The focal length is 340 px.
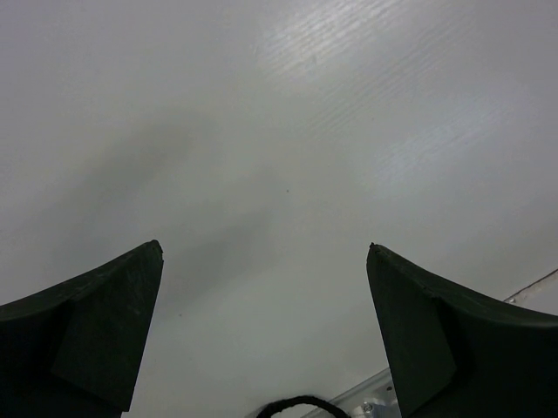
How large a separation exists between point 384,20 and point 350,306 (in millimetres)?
260

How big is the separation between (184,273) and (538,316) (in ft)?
0.93

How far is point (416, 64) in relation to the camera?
0.910 ft

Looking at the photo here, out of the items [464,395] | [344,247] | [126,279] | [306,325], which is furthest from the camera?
[306,325]

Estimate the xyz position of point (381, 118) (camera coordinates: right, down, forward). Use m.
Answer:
(0.084, -0.077, 0.289)

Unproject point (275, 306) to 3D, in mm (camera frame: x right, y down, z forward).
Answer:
(-6, 95, 335)

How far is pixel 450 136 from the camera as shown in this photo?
0.30 m

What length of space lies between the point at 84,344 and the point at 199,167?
209 millimetres

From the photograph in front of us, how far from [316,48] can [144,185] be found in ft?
0.58

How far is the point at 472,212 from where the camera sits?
1.068ft

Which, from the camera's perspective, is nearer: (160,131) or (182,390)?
(160,131)

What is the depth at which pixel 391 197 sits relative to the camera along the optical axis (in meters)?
0.31

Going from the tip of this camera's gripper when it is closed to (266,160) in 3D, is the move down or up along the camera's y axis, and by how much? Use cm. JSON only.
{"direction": "up", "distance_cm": 6.0}

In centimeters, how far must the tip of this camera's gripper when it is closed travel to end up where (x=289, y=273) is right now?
18.2

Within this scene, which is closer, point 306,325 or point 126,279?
point 126,279

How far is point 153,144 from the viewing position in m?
0.27

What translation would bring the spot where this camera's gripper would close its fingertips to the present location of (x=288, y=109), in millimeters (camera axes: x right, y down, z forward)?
(11, -100, 128)

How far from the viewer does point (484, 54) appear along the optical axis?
0.28m

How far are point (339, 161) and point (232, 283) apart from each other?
15.0 centimetres

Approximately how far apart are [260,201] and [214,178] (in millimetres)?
45

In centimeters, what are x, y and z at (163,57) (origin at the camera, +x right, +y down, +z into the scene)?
(-8.9, -11.4, 25.5)

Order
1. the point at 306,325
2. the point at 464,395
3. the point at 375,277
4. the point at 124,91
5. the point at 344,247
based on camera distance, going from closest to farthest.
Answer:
the point at 464,395 → the point at 375,277 → the point at 124,91 → the point at 344,247 → the point at 306,325

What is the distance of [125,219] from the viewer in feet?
0.95

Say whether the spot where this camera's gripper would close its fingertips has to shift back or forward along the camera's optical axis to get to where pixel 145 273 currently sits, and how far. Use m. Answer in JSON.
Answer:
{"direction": "back", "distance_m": 0.021}

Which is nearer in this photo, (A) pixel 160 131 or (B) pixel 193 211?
(A) pixel 160 131

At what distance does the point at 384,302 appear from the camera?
0.12 m

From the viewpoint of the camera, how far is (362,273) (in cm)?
33.5
